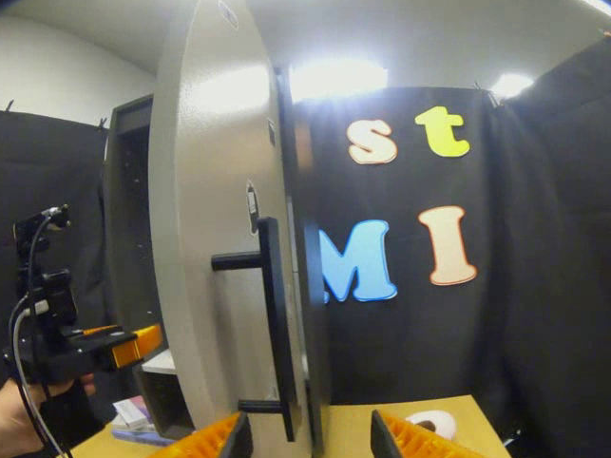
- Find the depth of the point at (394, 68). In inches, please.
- roughly 51.0 in
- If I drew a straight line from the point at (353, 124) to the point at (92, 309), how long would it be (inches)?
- roughly 50.3 in
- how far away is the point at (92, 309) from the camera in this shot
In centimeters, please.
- roughly 81.7 cm
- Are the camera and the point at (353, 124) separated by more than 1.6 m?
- no
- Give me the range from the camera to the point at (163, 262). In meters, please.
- roughly 0.100 m
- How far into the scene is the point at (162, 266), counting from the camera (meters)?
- roughly 0.100 m
